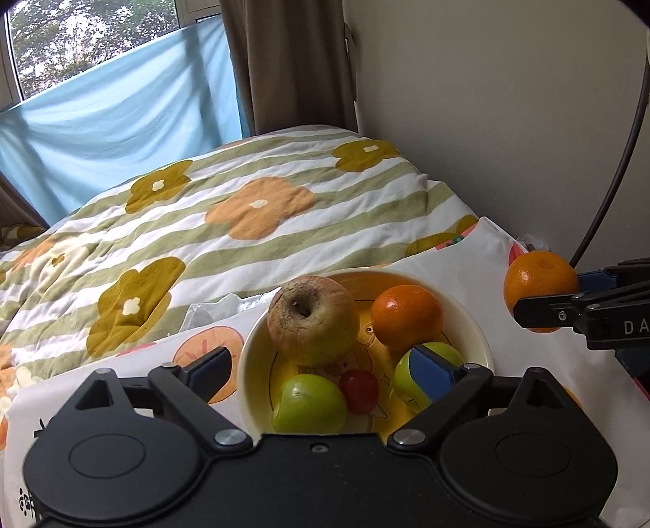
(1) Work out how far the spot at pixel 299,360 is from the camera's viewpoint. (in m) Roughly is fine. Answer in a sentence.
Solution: The spot at pixel 299,360 lies at roughly 0.22 m from the camera.
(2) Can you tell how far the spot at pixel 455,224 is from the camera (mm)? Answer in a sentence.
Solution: Looking through the camera, the spot at pixel 455,224 is about 614 mm away.
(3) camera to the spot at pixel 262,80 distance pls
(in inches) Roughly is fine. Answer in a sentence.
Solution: The spot at pixel 262,80 lies at roughly 42 in from the camera.
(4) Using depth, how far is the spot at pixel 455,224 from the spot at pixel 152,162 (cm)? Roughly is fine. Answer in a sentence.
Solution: The straight-line distance between the spot at pixel 455,224 and the spot at pixel 152,162 is 135 cm.
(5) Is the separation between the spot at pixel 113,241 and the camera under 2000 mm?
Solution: yes
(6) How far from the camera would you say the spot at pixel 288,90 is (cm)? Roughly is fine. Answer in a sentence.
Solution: The spot at pixel 288,90 lies at roughly 115 cm from the camera.
